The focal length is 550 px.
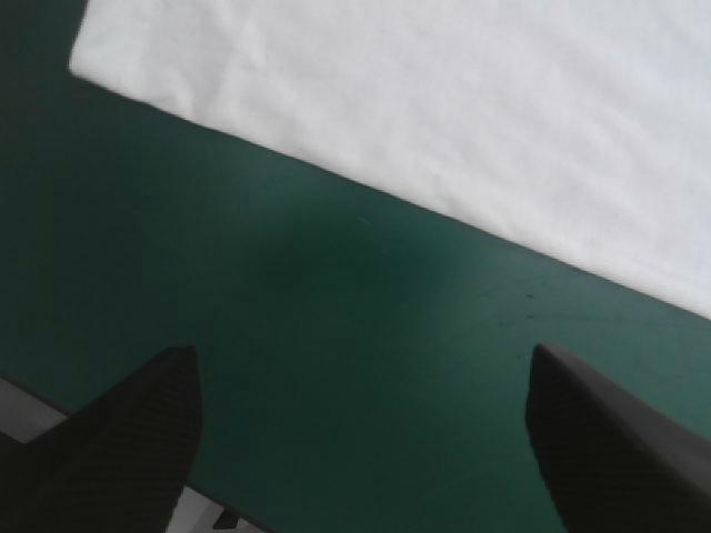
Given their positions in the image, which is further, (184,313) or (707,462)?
(184,313)

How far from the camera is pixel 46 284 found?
210mm

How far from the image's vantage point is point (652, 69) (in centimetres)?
19.6

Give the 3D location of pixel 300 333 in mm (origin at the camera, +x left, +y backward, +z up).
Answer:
(21, -214, -36)

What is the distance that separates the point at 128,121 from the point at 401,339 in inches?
5.12

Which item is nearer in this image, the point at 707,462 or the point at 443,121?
the point at 707,462

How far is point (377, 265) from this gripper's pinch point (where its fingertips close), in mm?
90

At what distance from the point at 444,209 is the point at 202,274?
0.095 meters

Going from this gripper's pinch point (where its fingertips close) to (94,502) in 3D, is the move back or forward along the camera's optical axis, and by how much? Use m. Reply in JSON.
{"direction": "back", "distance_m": 0.044}

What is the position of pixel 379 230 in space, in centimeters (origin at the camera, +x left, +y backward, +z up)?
(-0.9, -20.7, 0.4)

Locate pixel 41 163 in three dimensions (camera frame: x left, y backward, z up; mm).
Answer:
(114, -202, 28)

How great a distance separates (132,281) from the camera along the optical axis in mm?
210

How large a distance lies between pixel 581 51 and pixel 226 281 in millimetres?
154

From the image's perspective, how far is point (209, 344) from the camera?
21.5 cm

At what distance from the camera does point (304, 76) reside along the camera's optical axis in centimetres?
19.7

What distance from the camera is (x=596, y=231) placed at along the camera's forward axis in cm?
20.5

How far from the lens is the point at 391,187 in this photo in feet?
0.668

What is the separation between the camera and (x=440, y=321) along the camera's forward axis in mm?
214

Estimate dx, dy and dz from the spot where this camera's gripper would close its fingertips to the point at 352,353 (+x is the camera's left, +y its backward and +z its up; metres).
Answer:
(0.002, -0.093, -0.012)

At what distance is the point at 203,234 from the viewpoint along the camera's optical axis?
0.207 meters

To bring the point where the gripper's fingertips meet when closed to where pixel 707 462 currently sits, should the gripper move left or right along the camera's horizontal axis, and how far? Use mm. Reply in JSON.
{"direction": "right", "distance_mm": 47}

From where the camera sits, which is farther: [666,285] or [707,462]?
[666,285]

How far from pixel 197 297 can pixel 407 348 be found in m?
0.084

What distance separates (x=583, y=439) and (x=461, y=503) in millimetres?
152

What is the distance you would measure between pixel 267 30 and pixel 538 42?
0.095m
